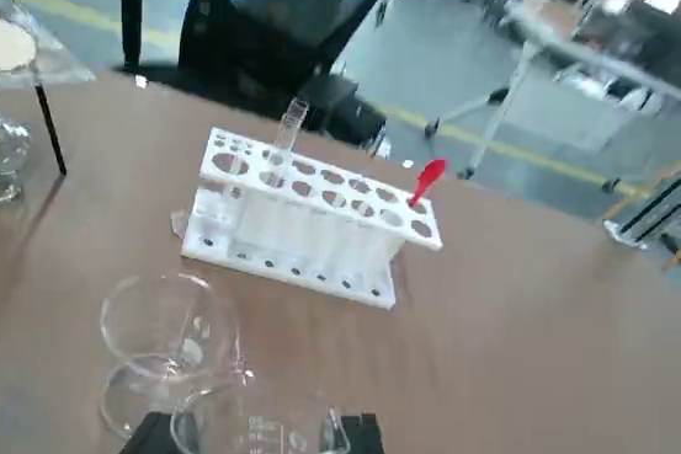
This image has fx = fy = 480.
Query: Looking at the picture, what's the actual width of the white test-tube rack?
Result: 11.7 centimetres
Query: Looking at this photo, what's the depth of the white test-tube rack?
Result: 43.2 centimetres
